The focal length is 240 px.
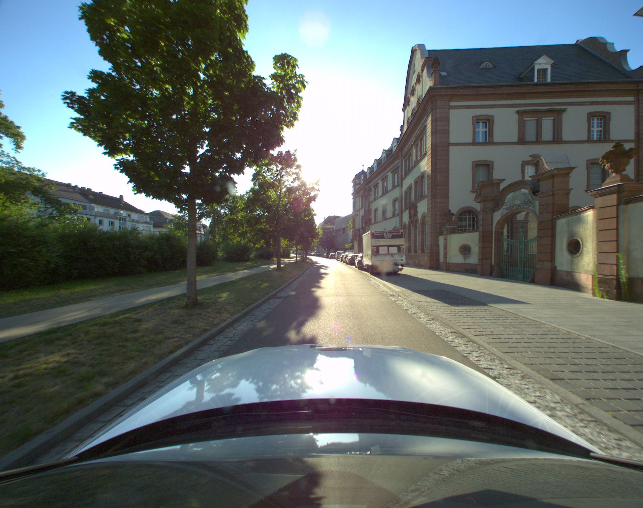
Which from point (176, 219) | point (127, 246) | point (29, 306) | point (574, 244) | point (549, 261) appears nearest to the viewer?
point (29, 306)

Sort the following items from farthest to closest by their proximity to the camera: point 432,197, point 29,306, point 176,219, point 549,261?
point 176,219
point 432,197
point 549,261
point 29,306

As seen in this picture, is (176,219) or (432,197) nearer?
(432,197)

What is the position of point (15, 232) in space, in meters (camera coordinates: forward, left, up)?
(7.20, 9.30, 0.61)

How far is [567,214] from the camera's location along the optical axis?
973cm

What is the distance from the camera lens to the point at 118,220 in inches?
2469

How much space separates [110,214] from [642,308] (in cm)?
8239

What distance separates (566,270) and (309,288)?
10706 millimetres

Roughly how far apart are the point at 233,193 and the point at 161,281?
8.21 m

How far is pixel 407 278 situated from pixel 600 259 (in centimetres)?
766

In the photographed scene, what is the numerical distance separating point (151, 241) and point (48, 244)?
551cm

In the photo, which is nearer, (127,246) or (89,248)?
(89,248)

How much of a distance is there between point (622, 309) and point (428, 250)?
50.9ft

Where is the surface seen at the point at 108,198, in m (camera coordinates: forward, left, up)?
(64.13, 58.12, 14.25)

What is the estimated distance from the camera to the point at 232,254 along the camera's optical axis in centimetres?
2588

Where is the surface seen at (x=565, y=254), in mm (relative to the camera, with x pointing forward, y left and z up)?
(9871, -9833, -83)

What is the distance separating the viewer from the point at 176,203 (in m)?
6.56

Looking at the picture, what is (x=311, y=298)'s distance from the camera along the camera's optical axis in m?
8.63

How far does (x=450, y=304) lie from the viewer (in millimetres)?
7091

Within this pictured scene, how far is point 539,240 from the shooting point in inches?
434

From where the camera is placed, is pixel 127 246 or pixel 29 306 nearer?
pixel 29 306

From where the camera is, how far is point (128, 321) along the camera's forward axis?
4.93 meters

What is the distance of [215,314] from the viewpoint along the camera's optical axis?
581 centimetres
